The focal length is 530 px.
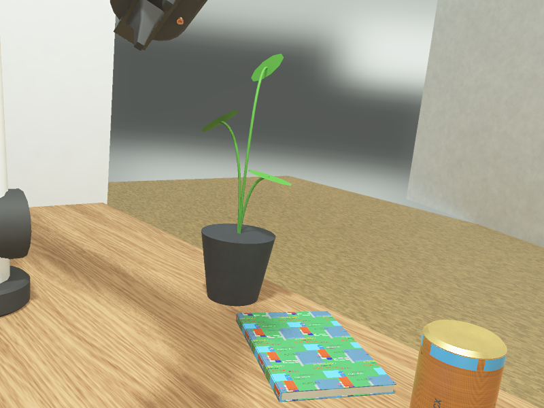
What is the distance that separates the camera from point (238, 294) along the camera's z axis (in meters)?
0.77

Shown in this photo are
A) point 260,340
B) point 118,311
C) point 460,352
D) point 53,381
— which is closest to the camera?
point 460,352

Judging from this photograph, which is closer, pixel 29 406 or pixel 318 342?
pixel 29 406

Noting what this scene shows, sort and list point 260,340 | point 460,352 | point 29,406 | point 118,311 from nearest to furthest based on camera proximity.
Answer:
point 460,352 < point 29,406 < point 260,340 < point 118,311

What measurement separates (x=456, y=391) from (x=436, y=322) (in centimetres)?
6.9

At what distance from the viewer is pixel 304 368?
0.60 metres

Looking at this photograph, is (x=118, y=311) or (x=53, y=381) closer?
(x=53, y=381)

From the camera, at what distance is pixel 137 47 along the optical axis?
32.3 cm

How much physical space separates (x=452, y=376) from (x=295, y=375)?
180mm

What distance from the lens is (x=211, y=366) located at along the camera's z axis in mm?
603

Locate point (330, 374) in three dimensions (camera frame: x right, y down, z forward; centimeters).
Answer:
(6.5, 18.9, 59.1)

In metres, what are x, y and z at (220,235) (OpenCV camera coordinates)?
(-0.074, 0.046, 0.772)

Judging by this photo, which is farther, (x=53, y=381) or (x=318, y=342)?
(x=318, y=342)

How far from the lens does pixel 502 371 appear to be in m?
0.47

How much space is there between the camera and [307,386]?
561 mm

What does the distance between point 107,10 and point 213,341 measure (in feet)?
2.95

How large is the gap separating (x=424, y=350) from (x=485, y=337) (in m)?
0.06

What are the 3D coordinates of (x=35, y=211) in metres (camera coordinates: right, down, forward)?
(-0.524, 0.016, 1.184)

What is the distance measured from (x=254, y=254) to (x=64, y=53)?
2.428 feet

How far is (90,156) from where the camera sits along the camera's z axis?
1.29 m

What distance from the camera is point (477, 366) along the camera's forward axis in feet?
1.50

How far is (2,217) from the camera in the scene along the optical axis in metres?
0.66

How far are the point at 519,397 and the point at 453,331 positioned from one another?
1.73 metres
